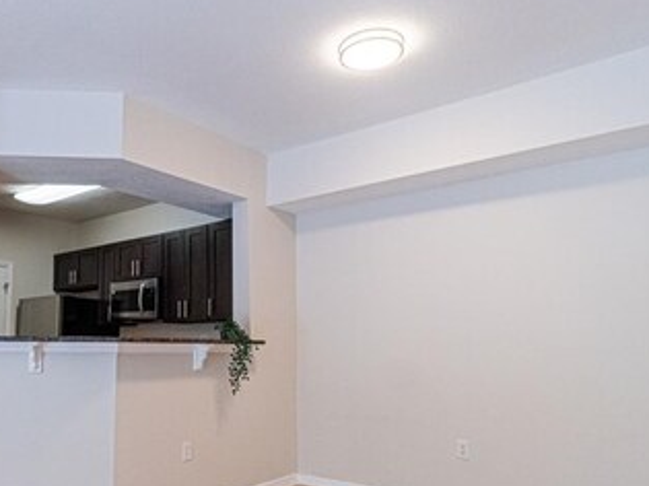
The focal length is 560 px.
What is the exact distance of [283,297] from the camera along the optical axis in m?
4.51

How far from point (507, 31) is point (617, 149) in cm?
108

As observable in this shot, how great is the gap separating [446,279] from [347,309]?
774 millimetres

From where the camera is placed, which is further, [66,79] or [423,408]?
[423,408]

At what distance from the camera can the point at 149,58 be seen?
2985 mm

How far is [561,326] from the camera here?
12.0 ft

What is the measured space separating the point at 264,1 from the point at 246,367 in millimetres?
2348

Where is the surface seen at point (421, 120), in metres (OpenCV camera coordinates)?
(0.57, -0.76, 3.93)

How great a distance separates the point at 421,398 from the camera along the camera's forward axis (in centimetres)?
401

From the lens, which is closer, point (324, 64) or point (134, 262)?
point (324, 64)

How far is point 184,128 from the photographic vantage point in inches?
150

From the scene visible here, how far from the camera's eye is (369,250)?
173 inches

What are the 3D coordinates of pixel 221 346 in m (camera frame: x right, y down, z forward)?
(-0.71, 0.71, 3.67)

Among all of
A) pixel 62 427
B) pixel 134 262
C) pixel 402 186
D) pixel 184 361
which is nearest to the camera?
pixel 62 427

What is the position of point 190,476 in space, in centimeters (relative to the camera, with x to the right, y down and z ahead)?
(-87, 152, 339)

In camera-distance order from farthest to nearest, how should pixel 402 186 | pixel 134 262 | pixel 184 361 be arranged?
pixel 134 262
pixel 402 186
pixel 184 361

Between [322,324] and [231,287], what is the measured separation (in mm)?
779

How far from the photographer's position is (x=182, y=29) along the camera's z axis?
277cm

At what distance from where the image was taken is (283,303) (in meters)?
4.50

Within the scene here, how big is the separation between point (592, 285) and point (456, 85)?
55.5 inches

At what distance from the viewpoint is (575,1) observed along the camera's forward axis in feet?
9.49

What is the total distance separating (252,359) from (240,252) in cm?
83
